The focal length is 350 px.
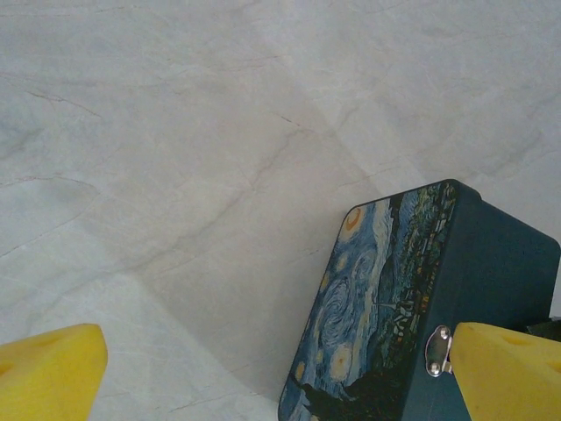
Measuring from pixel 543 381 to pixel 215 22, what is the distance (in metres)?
0.317

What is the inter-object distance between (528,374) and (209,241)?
22.3cm

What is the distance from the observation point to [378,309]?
0.191 meters

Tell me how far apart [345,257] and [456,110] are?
206 millimetres

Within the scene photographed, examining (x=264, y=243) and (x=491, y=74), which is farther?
(x=491, y=74)

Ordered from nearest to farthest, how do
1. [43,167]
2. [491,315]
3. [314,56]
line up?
[491,315]
[43,167]
[314,56]

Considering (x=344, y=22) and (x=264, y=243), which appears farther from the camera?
(x=344, y=22)

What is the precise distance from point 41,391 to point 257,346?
8.19 inches

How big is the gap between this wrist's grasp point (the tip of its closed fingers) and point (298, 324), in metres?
0.190

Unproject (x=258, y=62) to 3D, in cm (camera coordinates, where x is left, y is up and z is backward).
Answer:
(1.5, 12.9, -29.7)

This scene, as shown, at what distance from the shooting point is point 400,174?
0.315m

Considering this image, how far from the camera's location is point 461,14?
36.0 centimetres

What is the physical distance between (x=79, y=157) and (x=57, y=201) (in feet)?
0.116

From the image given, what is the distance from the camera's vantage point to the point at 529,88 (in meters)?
0.369

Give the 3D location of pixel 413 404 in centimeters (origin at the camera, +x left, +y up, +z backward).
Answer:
(-6.1, -8.5, -15.0)

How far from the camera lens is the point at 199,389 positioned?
249 millimetres

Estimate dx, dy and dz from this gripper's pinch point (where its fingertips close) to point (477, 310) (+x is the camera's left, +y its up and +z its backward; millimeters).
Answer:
(-98, -13, -74)

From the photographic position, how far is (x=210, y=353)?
0.255 m

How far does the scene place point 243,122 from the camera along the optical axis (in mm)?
286

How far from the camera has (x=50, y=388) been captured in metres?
0.072

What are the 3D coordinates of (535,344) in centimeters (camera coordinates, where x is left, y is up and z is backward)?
(-5.8, -2.9, -7.6)

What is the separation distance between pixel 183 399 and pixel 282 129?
223 mm

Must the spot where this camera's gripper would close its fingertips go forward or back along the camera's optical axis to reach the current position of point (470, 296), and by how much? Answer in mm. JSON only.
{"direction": "forward", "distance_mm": 74}

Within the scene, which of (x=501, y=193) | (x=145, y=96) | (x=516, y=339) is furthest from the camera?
(x=501, y=193)

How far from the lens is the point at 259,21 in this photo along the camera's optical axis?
0.302m

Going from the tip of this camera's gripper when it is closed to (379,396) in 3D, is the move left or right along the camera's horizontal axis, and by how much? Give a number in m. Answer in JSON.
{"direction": "right", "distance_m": 0.049}

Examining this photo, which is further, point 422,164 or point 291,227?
point 422,164
